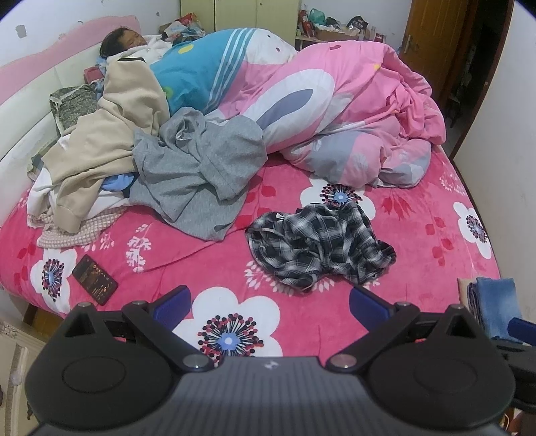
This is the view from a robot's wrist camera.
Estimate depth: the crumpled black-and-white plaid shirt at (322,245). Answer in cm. 58.0 cm.
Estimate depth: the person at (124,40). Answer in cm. 81.0 cm.
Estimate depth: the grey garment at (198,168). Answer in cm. 68.3 cm.
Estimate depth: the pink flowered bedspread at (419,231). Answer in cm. 72.0 cm.
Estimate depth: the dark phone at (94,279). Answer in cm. 53.7 cm.
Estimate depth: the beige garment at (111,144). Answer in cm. 59.9 cm.
